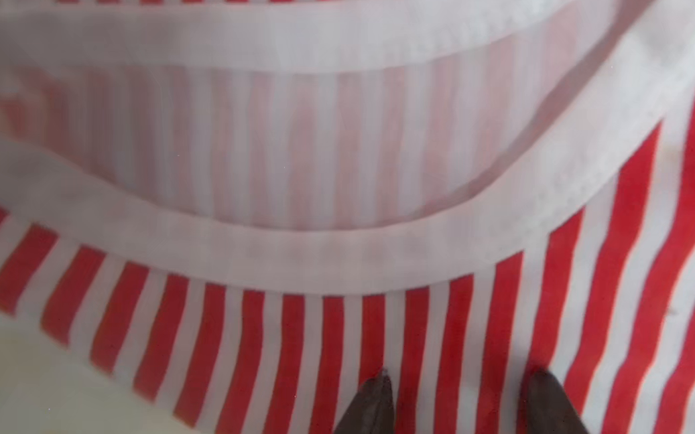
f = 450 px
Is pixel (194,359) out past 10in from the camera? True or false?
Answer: false
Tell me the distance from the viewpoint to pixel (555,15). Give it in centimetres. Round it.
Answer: About 7cm.
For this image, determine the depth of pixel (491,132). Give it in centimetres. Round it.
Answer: Approximately 8cm.
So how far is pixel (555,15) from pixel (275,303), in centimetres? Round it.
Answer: My estimate is 8cm.
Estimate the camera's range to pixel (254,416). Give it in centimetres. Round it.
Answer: Somewhere near 13cm.
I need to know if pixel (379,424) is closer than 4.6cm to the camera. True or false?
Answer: false
